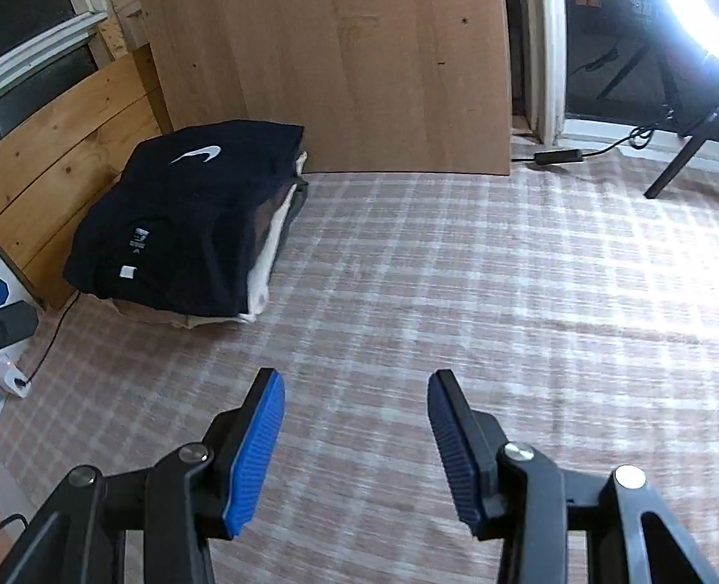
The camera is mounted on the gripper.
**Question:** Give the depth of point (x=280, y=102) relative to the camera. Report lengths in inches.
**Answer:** 19.9 in.

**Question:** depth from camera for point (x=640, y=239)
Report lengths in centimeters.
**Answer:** 36.9 cm.

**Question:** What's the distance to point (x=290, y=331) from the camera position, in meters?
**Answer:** 0.385 m.

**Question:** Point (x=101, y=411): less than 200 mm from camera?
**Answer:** No.

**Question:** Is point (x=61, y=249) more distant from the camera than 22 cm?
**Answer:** Yes.

